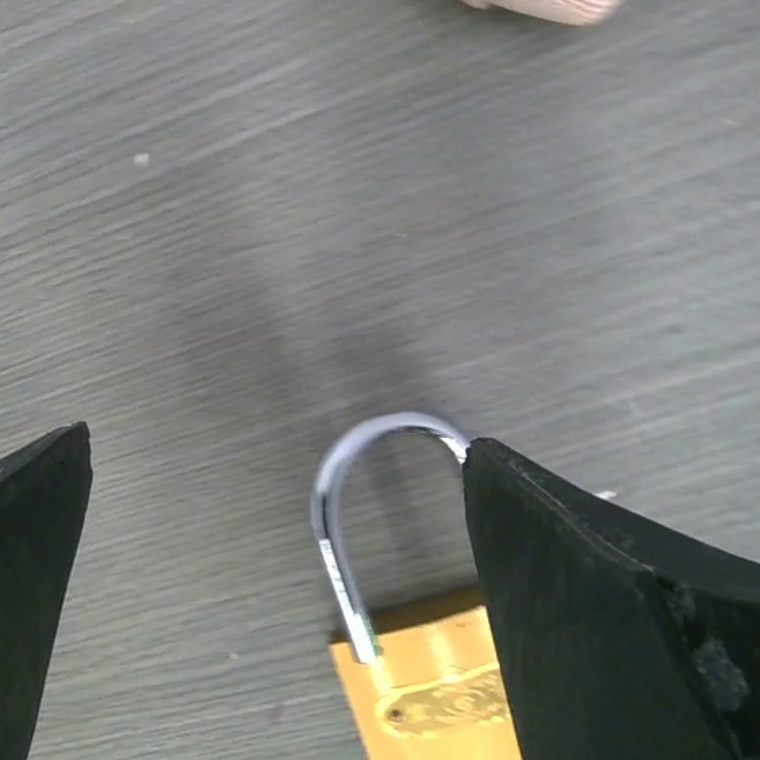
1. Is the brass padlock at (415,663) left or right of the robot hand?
Right
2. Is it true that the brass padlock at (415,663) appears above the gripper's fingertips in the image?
No
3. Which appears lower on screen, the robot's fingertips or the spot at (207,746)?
The spot at (207,746)
